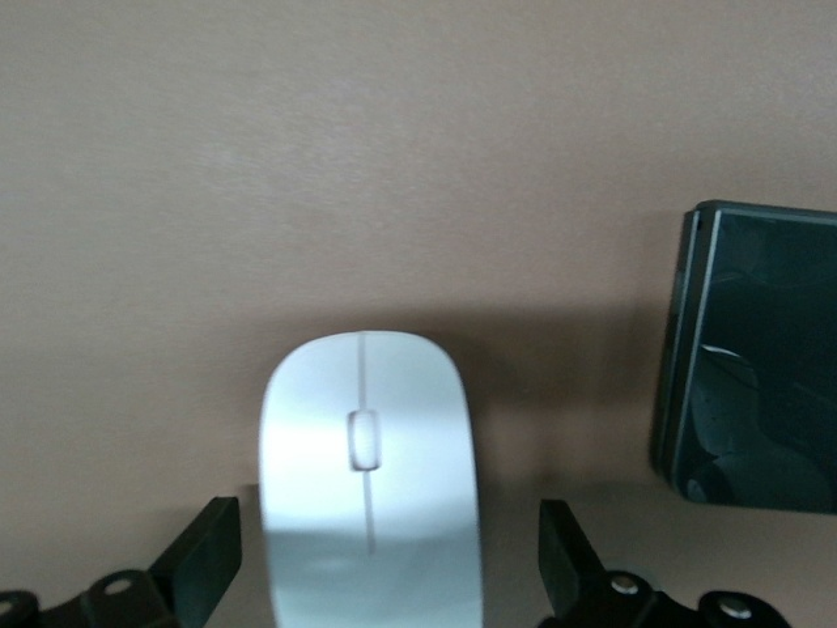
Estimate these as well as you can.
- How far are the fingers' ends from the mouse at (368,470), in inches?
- 1.5 inches from the fingertips.
